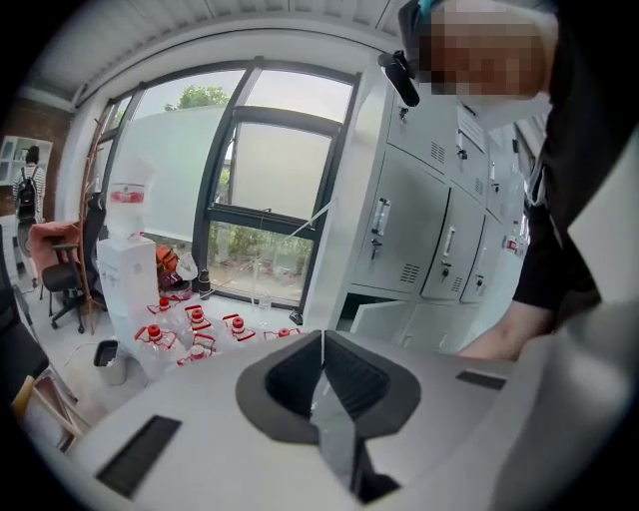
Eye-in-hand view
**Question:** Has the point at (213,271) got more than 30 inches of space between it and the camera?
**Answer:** Yes.

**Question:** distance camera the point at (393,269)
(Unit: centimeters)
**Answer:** 46.4 centimeters.

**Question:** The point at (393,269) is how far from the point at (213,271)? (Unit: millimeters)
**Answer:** 1413 millimeters.

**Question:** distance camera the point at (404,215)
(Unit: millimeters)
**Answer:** 428 millimeters.

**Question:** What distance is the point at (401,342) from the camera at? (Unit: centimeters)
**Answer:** 54.1 centimeters.

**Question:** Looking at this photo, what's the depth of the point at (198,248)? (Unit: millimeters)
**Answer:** 1015 millimeters.

